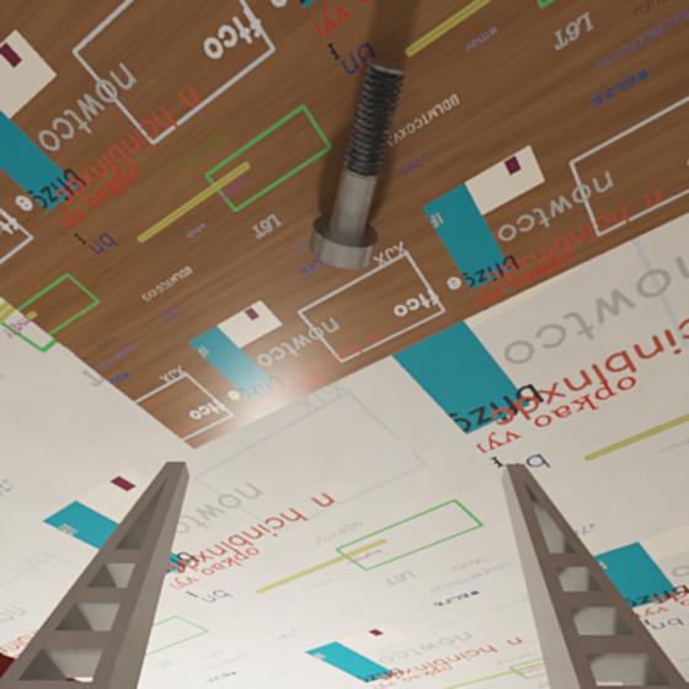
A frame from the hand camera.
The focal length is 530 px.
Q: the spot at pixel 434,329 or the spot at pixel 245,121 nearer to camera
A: the spot at pixel 245,121
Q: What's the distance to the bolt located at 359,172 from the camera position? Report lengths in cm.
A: roughly 27.0 cm
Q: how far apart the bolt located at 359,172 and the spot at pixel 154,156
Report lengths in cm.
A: roughly 11.6 cm
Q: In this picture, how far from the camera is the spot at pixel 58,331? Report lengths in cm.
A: roughly 36.9 cm
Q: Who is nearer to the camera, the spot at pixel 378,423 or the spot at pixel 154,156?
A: the spot at pixel 154,156
